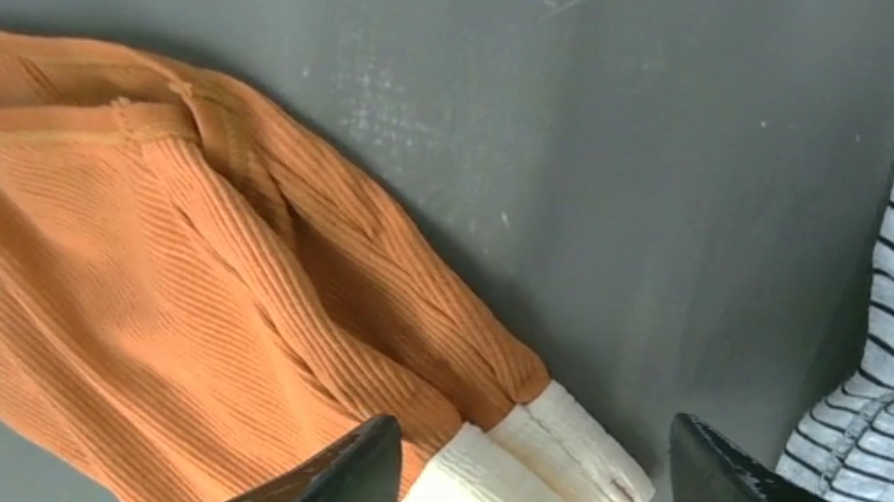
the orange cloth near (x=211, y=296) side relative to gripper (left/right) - Left
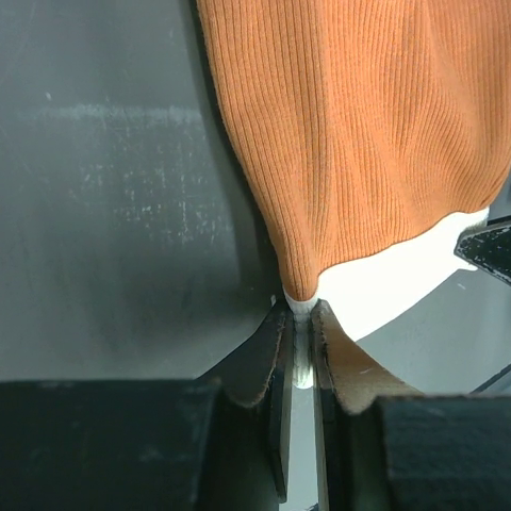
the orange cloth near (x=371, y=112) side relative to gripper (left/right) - Right
